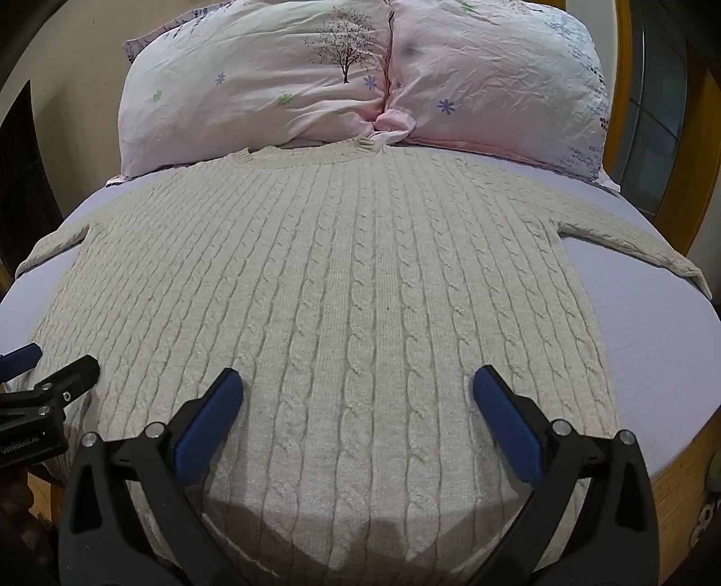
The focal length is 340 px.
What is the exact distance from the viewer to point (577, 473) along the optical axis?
0.06 metres

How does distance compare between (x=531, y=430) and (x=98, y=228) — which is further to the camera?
(x=98, y=228)

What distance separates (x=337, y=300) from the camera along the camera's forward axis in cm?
17.5

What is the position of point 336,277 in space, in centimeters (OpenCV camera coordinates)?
(-1.8, -2.2, 18.8)

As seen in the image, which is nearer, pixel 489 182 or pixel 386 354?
pixel 386 354

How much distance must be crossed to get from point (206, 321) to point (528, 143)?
509 millimetres

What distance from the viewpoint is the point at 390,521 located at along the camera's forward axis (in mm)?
97

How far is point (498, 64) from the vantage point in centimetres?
36.3

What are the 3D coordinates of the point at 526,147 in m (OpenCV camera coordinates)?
(0.250, -0.266, 0.431)

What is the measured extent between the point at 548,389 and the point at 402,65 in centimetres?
48.2

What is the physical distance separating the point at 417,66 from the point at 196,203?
14.41 inches

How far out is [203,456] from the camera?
8.5 cm

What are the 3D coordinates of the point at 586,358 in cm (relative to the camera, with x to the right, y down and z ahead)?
(11.4, 2.2, 14.5)

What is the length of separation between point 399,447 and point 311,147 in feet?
1.29

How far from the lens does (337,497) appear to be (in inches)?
4.06

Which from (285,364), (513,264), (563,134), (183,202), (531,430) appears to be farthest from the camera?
(563,134)

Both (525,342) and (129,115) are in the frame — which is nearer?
(525,342)

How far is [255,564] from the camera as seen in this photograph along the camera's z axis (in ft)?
0.28

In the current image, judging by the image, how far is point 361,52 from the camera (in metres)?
0.38

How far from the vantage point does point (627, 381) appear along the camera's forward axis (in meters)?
0.15

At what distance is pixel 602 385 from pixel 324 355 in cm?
13.8

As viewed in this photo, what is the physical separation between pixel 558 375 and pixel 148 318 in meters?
0.22

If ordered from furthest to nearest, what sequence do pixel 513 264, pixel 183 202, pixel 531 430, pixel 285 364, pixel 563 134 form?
pixel 563 134
pixel 183 202
pixel 513 264
pixel 285 364
pixel 531 430
